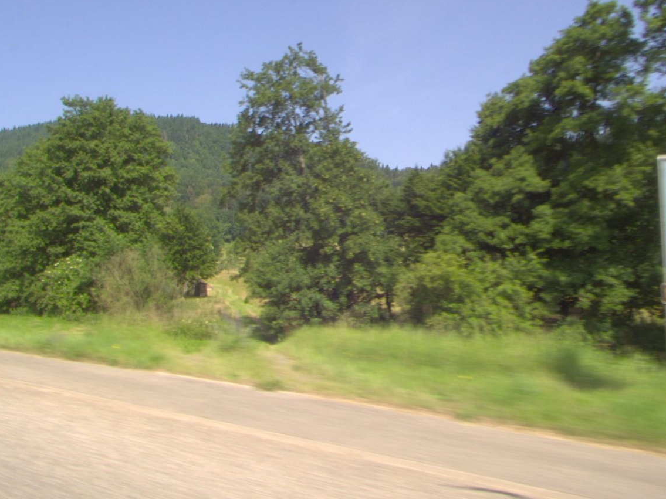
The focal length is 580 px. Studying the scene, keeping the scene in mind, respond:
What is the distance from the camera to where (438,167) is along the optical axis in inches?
1273

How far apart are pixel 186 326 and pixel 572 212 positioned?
22.7 meters

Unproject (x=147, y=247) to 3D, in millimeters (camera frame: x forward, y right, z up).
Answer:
(46872, -14929, 193)

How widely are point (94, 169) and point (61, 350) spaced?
45.3 metres

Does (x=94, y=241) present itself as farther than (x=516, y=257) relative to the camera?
Yes

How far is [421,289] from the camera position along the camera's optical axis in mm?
26233

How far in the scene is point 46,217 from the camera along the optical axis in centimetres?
4942

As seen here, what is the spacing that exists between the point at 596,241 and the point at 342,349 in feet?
63.9

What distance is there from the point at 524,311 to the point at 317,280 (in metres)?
11.3

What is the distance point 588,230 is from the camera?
82.0 ft

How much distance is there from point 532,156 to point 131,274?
3189cm

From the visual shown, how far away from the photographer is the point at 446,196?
31730 mm

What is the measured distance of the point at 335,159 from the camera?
33223 millimetres

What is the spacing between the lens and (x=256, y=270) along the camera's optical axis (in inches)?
1321

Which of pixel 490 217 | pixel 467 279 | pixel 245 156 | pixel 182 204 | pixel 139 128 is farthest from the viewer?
pixel 182 204

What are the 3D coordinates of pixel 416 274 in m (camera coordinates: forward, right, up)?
(29.41, 4.33, -1.26)

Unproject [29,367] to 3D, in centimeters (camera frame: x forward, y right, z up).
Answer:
(789, -410, -154)

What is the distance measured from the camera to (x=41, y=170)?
170 feet

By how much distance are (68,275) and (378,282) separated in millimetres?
29362

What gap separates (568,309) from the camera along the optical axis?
2891 cm

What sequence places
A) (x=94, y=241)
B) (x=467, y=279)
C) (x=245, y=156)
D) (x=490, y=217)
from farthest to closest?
(x=94, y=241) → (x=245, y=156) → (x=490, y=217) → (x=467, y=279)

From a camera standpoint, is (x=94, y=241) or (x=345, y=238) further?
(x=94, y=241)

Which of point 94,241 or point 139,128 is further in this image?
point 139,128
